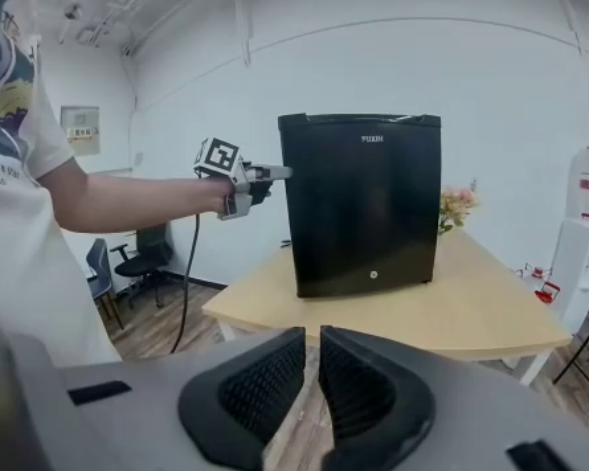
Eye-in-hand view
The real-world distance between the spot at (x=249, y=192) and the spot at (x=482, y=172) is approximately 53.0 inches.
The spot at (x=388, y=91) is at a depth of 38.9 inches.
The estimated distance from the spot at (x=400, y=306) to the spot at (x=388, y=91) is 48.4 inches.
